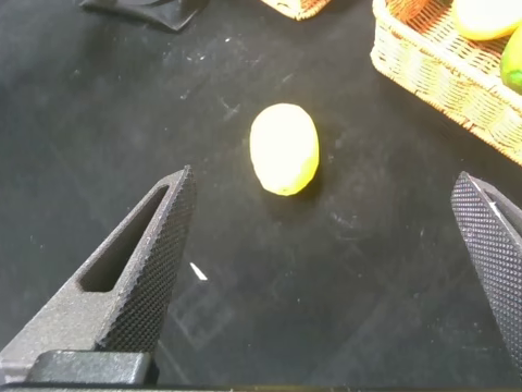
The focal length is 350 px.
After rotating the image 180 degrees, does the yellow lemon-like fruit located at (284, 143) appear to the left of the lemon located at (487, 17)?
No.

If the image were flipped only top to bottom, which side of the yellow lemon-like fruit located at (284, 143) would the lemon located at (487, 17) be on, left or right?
Right.

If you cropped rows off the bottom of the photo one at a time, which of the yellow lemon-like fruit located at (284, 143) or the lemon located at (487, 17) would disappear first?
The yellow lemon-like fruit.

